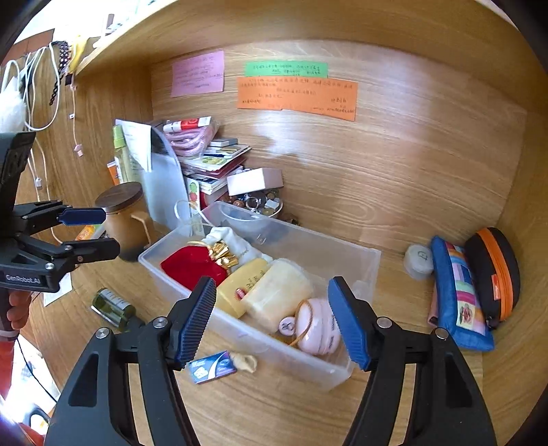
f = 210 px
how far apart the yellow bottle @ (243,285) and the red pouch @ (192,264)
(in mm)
68
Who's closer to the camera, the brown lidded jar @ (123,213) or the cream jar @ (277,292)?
cream jar
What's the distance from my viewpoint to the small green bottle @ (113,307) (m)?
0.192
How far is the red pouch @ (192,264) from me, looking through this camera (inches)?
9.6
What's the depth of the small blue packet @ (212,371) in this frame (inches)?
7.1
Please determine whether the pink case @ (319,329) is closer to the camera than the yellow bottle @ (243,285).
yes
